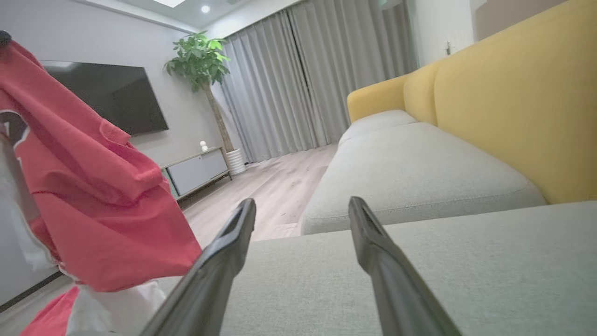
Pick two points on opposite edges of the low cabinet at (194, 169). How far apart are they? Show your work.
Actual size ≈ 35.4 cm
Endpoints: (190, 157), (202, 187)
Size in the image = √((202 - 190)² + (187 - 157)²) = 32 px
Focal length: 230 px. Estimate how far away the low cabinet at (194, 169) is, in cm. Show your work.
Distance = focal length × actual size / size in the image = 230 × 35.4 / 32 = 254.4 cm
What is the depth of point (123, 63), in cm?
237.6
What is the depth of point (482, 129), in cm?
75.1
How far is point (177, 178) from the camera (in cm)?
232.9
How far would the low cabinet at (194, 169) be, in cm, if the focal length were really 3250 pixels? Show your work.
Distance = focal length × actual size / size in the image = 3250 × 35.4 / 32 = 3595.3 cm
